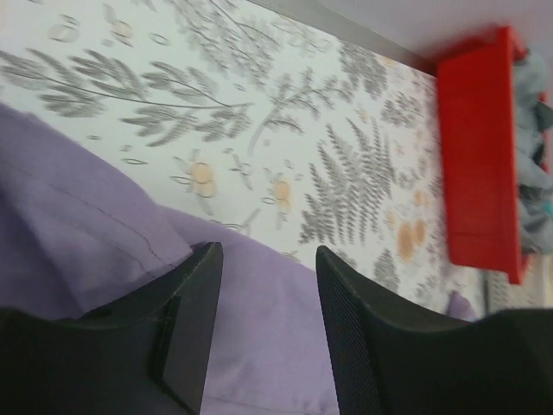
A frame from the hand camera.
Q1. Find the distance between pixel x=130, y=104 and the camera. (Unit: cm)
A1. 13.8cm

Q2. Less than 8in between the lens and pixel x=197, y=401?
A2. yes

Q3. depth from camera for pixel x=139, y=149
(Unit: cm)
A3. 14.1cm

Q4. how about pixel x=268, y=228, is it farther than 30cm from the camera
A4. no

